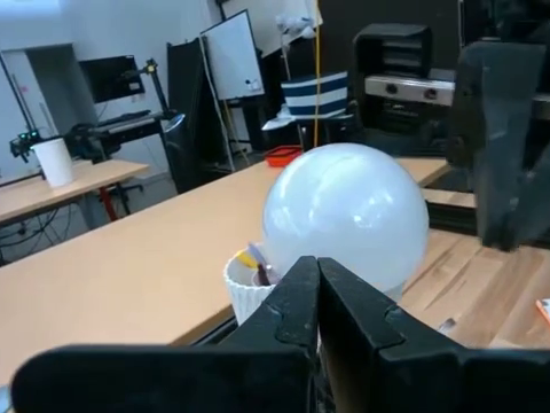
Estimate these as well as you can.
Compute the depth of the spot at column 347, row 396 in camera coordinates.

0.07 meters

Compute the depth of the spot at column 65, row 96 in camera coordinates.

3.73 meters

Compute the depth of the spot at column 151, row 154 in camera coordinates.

3.57 meters

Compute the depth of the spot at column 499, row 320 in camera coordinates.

0.44 meters

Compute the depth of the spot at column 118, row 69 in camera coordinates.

2.61 meters

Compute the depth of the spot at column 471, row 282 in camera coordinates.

0.51 meters

